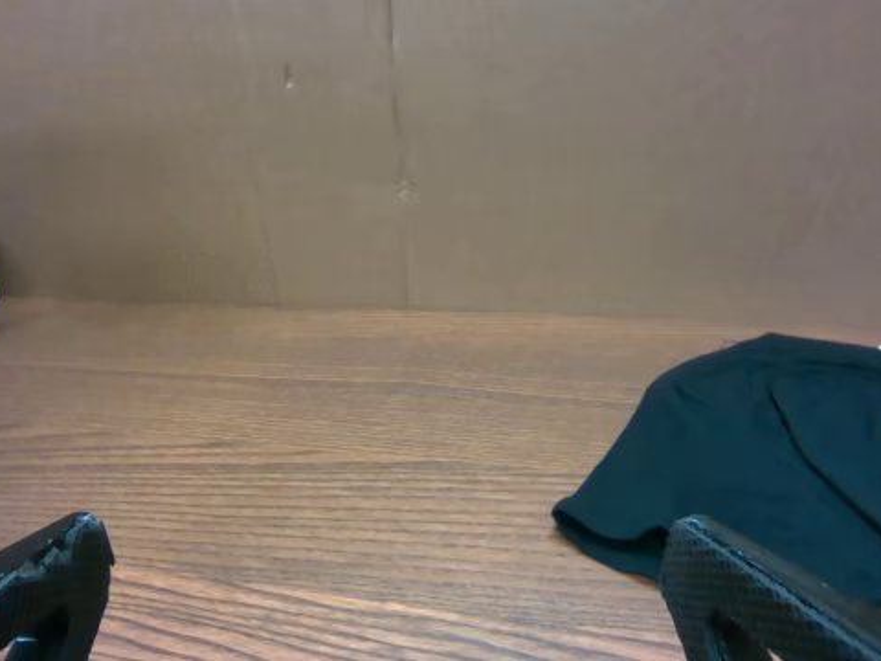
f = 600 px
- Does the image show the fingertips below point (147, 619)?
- no
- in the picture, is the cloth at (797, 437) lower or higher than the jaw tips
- higher
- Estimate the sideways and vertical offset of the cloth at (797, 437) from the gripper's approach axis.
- right by 0.274m, down by 0.160m
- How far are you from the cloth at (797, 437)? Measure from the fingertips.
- around 0.409m
